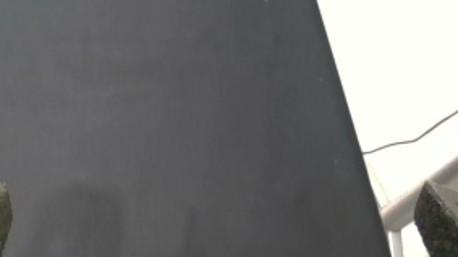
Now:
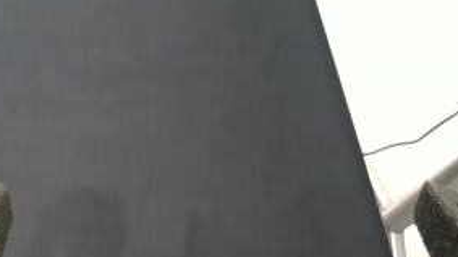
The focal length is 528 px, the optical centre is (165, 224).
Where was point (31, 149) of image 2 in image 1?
[29, 145]
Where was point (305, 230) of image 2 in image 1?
[303, 228]
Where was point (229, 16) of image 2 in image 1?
[229, 13]
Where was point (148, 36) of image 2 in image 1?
[147, 32]
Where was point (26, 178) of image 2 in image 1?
[24, 174]
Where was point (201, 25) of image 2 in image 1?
[201, 21]
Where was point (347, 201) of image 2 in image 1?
[346, 199]
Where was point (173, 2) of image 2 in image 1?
out of view
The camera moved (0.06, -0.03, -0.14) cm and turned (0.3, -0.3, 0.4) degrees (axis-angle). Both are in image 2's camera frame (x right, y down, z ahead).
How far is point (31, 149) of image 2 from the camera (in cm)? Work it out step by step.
Same point in image 1: (29, 145)
Lens distortion: small
With the camera's turn undone = (29, 145) rotated by (-0.3, 0.3, -0.4) degrees = (32, 149)
Shift in x = 32 - 31 = 1 px, too small to triangulate
Depth ≈ 39.0 cm
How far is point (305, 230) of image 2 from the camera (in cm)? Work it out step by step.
Same point in image 1: (303, 228)
Lens distortion: small
With the camera's turn undone = (303, 228) rotated by (-0.3, 0.3, -0.4) degrees = (306, 230)
Shift in x = 306 - 305 = 1 px, too small to triangulate
Depth ≈ 39.4 cm
